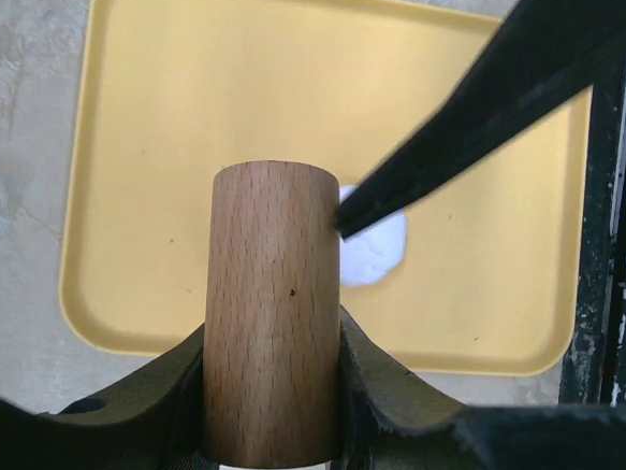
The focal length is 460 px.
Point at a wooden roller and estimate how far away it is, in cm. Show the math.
Location: (271, 349)
Edge pixels: (206, 315), (337, 315)
Size in pixels = 337 - 206 = 131 px
Real size ≈ 2.7 cm
Distance = focal length × real size / size in pixels = 460 × 2.7 / 131 = 9.5 cm
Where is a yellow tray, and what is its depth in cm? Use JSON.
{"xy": [245, 69], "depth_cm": 27.5}
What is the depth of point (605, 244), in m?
0.311
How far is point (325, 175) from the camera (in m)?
0.101
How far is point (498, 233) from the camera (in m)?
0.298
